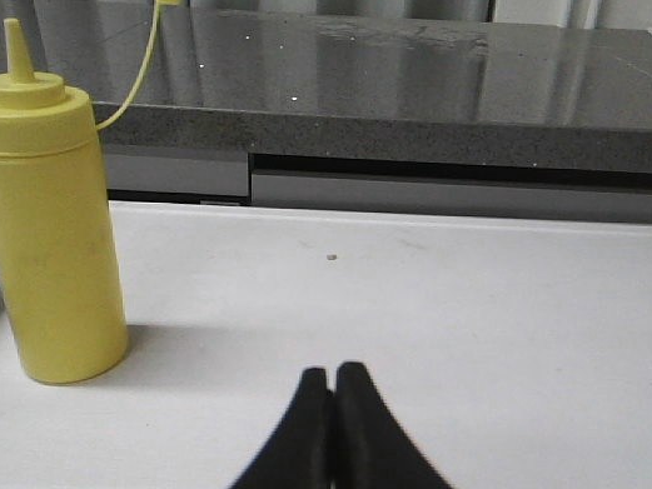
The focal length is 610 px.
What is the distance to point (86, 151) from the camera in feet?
1.06

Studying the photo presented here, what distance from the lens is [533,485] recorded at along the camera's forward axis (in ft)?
1.04

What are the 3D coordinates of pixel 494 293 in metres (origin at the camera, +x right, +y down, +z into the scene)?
(0.131, 0.038, 0.478)

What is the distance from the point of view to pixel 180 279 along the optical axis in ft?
1.57

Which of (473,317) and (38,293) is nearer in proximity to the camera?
(38,293)

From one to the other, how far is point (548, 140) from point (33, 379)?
17.54 inches

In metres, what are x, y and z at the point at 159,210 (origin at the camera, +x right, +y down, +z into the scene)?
(-0.157, -0.032, 0.583)

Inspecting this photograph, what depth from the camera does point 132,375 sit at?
1.244ft

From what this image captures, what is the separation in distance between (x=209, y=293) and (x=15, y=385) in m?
0.14

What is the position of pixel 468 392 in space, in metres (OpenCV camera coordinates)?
(0.088, 0.091, 0.378)

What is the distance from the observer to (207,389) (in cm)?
37.2

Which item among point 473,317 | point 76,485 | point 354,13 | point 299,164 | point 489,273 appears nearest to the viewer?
point 76,485

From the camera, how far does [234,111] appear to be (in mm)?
549

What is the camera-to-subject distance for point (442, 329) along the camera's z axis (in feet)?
1.43

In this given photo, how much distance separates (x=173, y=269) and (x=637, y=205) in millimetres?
437

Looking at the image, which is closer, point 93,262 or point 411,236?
point 93,262

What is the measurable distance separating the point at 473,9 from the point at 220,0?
451 mm

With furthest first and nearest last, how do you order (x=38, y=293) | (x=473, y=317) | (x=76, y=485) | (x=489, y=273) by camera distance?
1. (x=489, y=273)
2. (x=473, y=317)
3. (x=38, y=293)
4. (x=76, y=485)

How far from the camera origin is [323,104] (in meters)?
0.58

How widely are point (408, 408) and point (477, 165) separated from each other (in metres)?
0.31

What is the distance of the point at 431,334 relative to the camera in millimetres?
428

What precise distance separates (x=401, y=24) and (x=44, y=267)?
32.37 inches

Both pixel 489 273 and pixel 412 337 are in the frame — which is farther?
pixel 489 273
